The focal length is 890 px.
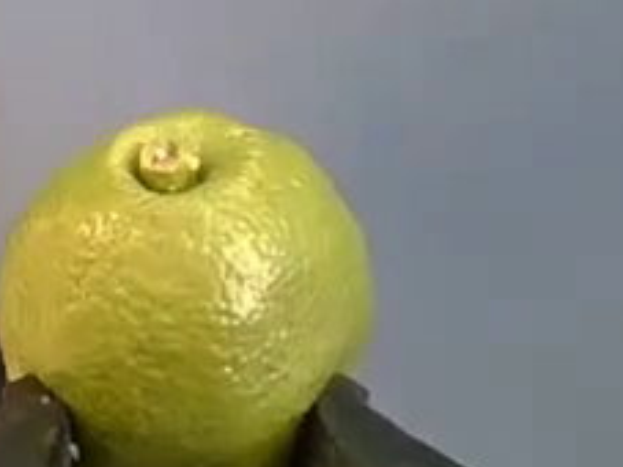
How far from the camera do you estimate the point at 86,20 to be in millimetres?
211

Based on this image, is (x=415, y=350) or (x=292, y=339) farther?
(x=415, y=350)

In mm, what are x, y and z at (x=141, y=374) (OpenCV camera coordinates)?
(-18, 15, 94)

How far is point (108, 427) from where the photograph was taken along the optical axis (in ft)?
0.313

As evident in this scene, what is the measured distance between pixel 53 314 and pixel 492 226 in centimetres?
11.9

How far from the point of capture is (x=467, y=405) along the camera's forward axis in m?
0.207

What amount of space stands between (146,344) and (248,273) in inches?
0.52

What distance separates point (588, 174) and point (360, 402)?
0.102 m

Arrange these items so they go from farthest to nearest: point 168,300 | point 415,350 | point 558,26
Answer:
point 415,350 > point 558,26 > point 168,300

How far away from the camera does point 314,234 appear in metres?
0.103

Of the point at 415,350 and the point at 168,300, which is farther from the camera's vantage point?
the point at 415,350

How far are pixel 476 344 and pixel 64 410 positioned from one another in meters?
0.125

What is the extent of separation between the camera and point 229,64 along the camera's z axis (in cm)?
20.4

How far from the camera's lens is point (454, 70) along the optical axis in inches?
7.50

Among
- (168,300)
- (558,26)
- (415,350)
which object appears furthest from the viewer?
(415,350)

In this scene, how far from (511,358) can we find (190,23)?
0.333 feet

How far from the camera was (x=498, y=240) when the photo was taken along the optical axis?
19.6 cm

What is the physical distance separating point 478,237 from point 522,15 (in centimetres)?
4.5

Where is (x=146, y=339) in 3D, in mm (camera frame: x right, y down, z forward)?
(-18, 11, 94)

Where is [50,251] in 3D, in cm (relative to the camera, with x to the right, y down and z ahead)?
(-2.9, 0.2, 9.8)

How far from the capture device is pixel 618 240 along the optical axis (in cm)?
18.9

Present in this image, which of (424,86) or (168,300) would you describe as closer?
(168,300)

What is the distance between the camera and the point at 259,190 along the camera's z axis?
4.01 inches
